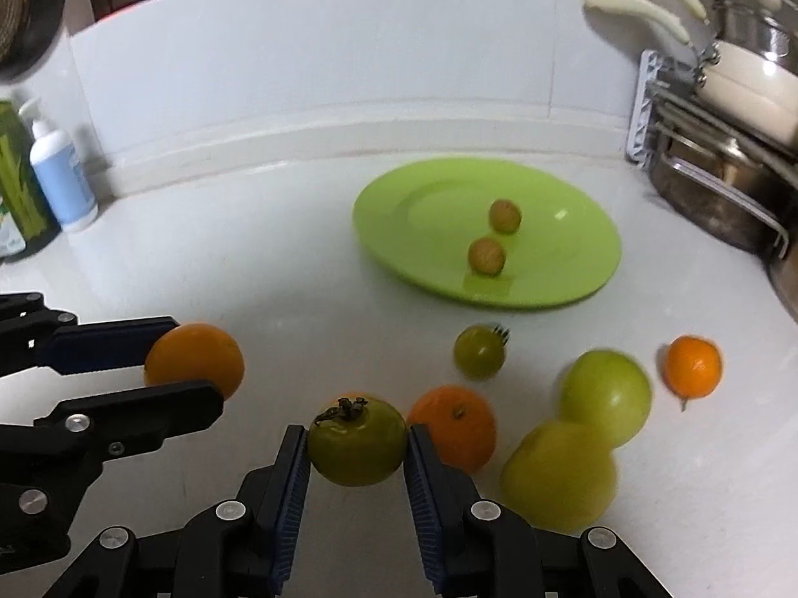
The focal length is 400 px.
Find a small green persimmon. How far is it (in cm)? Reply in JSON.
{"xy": [480, 350], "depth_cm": 20.1}
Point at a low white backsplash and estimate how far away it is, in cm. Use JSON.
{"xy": [287, 78], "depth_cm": 38.7}
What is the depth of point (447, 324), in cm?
24.5
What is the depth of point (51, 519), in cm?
6.1
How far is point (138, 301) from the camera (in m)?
0.291
